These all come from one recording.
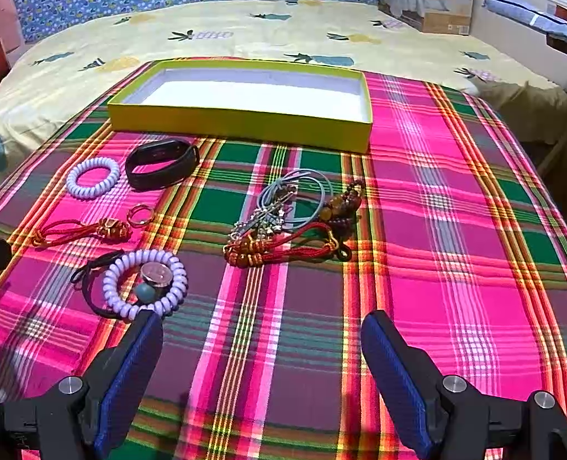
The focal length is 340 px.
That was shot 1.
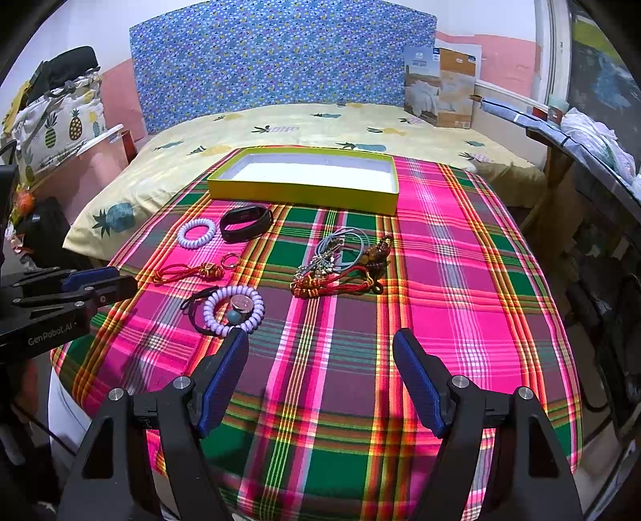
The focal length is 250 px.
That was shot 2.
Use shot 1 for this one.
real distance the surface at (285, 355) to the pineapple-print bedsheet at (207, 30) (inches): 42.4
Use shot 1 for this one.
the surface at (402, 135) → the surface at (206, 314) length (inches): 11.2
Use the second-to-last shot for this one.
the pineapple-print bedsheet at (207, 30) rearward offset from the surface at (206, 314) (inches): 29.7
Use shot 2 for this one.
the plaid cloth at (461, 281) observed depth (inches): 9.2
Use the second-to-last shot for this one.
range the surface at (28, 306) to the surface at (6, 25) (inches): 63.3
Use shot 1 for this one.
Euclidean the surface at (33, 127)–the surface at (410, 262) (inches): 26.7
